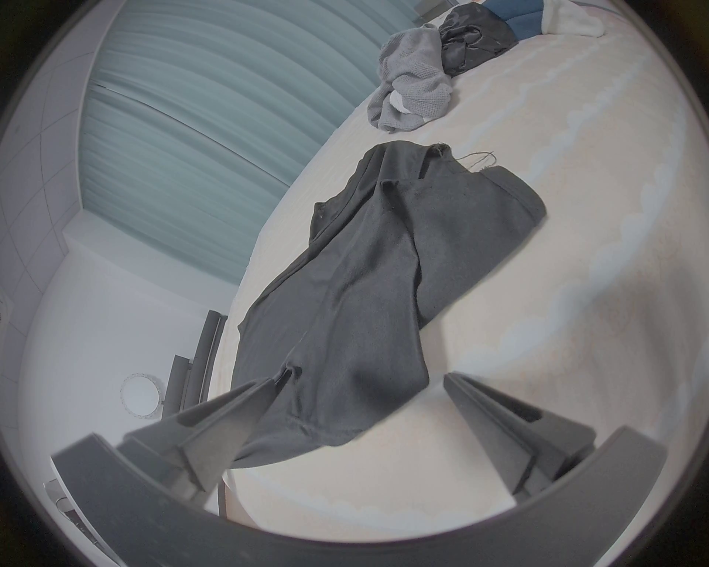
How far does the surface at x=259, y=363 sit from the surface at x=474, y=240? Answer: about 33.6 centimetres
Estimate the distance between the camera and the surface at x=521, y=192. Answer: about 8.6 centimetres
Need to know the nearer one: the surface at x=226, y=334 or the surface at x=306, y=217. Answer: the surface at x=306, y=217
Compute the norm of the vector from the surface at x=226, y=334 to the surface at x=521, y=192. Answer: about 97.6 centimetres
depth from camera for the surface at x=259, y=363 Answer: about 28.7 centimetres
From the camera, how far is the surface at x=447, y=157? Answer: about 14.4 centimetres
